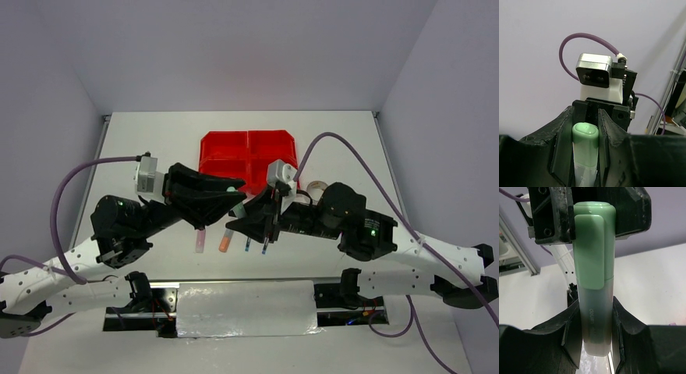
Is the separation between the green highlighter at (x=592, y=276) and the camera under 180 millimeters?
Yes
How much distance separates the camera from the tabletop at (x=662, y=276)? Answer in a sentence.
The estimated depth of the tabletop at (x=662, y=276) from the camera is 643 millimeters.
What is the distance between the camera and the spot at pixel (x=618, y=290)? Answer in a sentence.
The spot at pixel (x=618, y=290) sits 643 millimeters from the camera.
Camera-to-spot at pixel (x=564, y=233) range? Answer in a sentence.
The spot at pixel (x=564, y=233) lies at roughly 65 millimeters from the camera.
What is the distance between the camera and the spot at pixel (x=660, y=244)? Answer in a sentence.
The distance from the camera to the spot at pixel (x=660, y=244) is 800 millimeters.
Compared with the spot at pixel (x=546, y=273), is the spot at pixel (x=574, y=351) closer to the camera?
Yes
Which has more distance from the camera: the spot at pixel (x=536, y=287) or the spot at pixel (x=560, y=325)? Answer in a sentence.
In this photo, of the spot at pixel (x=560, y=325) and the spot at pixel (x=536, y=287), the more distant one is the spot at pixel (x=536, y=287).
